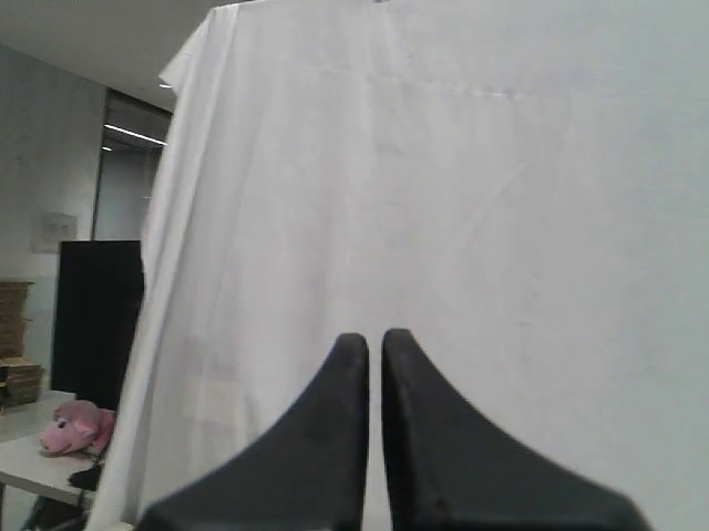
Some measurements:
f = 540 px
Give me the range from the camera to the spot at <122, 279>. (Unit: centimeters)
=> 128.1 centimeters
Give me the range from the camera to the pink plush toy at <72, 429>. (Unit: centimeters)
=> 133.8 centimeters
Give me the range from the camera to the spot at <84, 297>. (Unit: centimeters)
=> 132.2 centimeters
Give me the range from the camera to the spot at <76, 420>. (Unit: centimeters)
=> 135.8 centimeters
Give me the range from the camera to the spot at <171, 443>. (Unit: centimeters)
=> 99.1 centimeters
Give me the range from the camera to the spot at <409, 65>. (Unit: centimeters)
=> 91.4 centimeters
